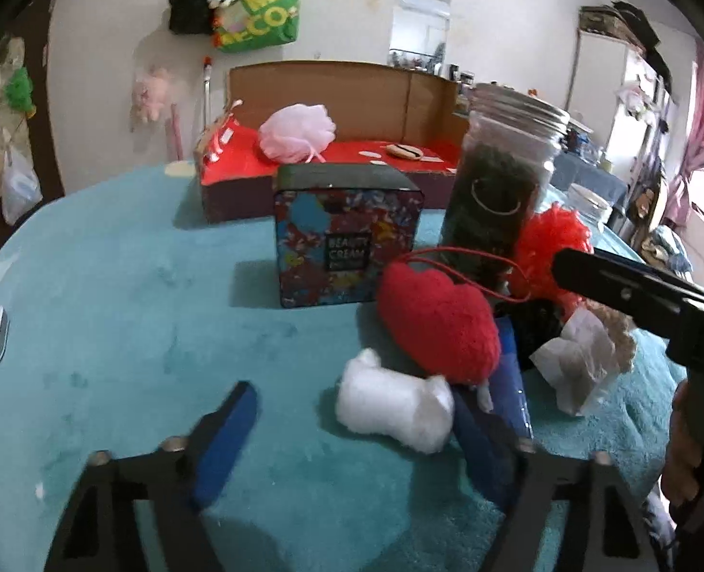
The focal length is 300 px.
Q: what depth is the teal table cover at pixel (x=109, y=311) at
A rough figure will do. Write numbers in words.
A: Six inches
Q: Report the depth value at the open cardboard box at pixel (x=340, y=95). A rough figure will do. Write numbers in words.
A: Fifteen inches
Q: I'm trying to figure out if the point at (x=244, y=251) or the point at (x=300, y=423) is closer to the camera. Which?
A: The point at (x=300, y=423)
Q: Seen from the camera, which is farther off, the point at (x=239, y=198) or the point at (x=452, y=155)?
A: The point at (x=452, y=155)
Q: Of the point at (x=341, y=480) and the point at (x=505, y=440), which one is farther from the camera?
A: The point at (x=341, y=480)
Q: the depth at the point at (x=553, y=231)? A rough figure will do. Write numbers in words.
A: Five inches
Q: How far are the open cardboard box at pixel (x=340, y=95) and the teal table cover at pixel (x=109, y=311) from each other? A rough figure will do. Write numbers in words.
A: Seventeen inches
